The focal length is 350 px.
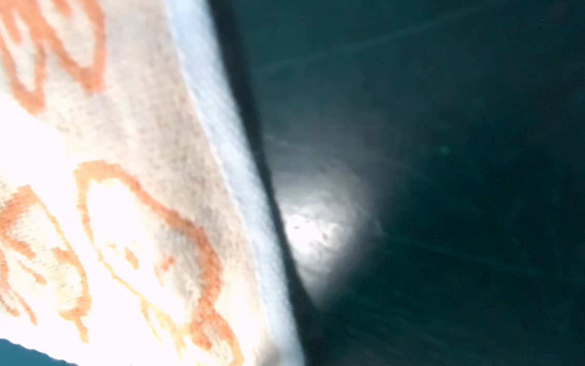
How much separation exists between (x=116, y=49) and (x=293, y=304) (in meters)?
0.057

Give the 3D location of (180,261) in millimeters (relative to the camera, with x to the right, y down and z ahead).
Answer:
(-26, 17, 79)

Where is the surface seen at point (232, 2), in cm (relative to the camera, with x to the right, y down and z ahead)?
(-0.9, -2.4, 5.1)

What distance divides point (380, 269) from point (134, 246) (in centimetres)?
5.9

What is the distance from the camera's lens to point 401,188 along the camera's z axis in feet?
0.181

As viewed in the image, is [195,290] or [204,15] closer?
[204,15]

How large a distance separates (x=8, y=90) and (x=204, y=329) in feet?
0.231

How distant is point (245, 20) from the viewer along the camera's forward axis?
0.052 m

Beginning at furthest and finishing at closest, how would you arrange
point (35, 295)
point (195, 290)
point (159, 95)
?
point (35, 295)
point (195, 290)
point (159, 95)

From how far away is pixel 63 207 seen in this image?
9.0 cm

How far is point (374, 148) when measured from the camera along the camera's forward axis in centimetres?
5.4

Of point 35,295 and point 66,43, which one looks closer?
point 66,43

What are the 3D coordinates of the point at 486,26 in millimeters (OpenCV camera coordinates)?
(22, -16, 43)

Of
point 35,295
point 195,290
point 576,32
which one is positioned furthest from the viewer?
point 35,295

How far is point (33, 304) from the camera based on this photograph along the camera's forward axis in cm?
13.4

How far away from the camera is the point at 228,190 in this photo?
0.065 metres

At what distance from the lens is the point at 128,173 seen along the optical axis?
72 mm

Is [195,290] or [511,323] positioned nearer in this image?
[511,323]

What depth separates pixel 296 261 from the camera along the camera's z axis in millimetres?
69

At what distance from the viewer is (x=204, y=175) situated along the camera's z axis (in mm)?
65

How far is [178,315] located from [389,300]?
0.055 meters
